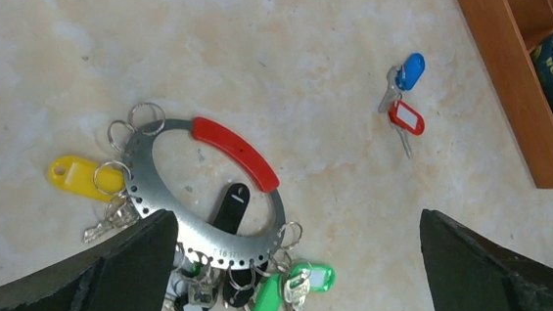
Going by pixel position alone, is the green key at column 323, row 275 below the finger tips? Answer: yes
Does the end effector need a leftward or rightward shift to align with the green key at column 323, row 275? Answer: right
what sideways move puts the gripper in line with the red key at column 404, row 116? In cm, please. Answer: right: 10.5
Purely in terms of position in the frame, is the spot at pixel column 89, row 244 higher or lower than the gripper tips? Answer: lower
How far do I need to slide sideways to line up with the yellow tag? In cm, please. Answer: left: 14.0
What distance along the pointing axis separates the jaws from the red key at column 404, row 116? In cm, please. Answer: 21.9
